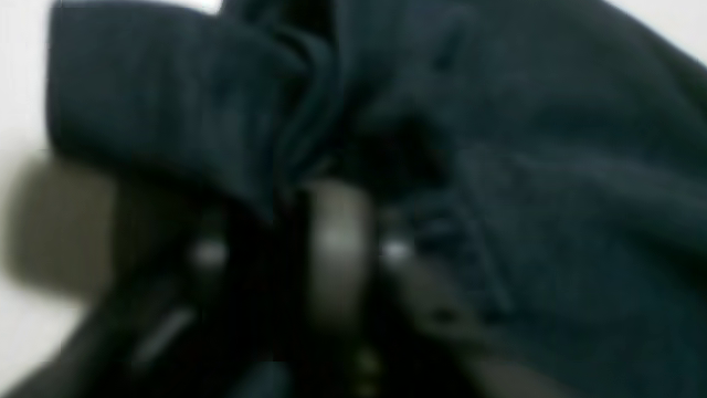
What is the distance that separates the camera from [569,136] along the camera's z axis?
0.447ft

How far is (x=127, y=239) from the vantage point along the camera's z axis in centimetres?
9.4

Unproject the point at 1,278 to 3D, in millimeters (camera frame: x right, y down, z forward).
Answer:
(-55, 12, 88)

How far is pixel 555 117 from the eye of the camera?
135 millimetres

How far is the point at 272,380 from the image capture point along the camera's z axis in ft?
0.32

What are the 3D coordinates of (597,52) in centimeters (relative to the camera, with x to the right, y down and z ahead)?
(5.0, -3.0, 13.8)

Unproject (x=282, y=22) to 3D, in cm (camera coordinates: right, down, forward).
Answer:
(-1.3, -3.1, 11.0)

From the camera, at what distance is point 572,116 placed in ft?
0.45

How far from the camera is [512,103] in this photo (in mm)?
132

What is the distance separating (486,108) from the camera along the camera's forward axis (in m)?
0.13

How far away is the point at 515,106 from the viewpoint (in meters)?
0.13

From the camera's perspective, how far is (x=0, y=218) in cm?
8.9
